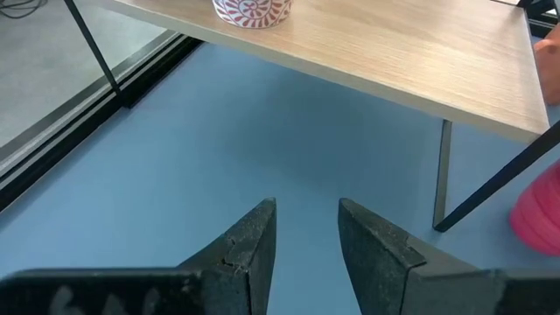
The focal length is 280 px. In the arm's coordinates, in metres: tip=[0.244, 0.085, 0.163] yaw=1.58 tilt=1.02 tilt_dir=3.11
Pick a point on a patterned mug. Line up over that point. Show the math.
Patterned mug: at (248, 13)
Where the gripper would land: (281, 306)
Gap right in the picture ≈ -0.036 m
Gap up in the picture ≈ 0.167 m
Picture right, in the arm's axes = (cos(yaw), sin(yaw)) = (cos(1.58), sin(1.58)) = (-0.009, 1.000)
Picture up, in the arm's axes = (-sin(yaw), cos(yaw)) = (-1.000, -0.009)
Move = gap right × picture right + gap up × picture up = -0.036 × (-0.009, 1.000) + 0.167 × (-1.000, -0.009) = (-0.167, -0.038) m
Target = tip + move = (0.244, 0.085) + (-0.167, -0.038) = (0.077, 0.047) m
Length of the move = √((-0.167)² + (-0.038)²) = 0.171 m
Lined up already (within 0.02 m)? 0.171 ≥ 0.02, so no
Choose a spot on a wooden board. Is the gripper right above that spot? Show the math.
Wooden board: at (434, 53)
Where the gripper would land: (281, 306)
Gap right in the picture ≈ 0.112 m
Gap up in the picture ≈ 0.154 m
Picture right, in the arm's axes = (cos(yaw), sin(yaw)) = (cos(1.58), sin(1.58)) = (-0.009, 1.000)
Picture up, in the arm's axes = (-sin(yaw), cos(yaw)) = (-1.000, -0.009)
Move = gap right × picture right + gap up × picture up = 0.112 × (-0.009, 1.000) + 0.154 × (-1.000, -0.009) = (-0.155, 0.111) m
Target = tip + move = (0.244, 0.085) + (-0.155, 0.111) = (0.089, 0.196) m
Length of the move = √((-0.155)² + 0.111²) = 0.191 m
Lined up (within 0.02 m)? 0.191 ≥ 0.02, so no
